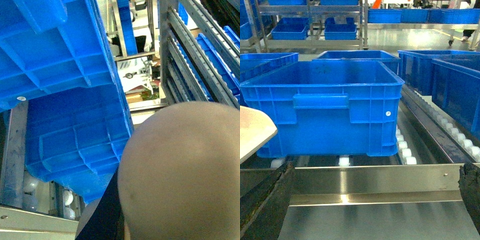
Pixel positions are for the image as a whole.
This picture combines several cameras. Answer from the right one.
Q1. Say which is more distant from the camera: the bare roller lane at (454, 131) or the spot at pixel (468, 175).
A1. the bare roller lane at (454, 131)

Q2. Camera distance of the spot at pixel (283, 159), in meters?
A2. 0.446 meters

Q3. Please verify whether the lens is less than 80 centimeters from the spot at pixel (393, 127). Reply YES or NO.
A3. YES

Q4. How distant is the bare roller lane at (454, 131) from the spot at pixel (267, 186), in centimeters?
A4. 58.4 centimeters

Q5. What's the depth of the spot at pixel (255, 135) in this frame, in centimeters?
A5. 29.7 centimeters

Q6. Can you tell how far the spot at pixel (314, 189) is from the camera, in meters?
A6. 0.407 meters

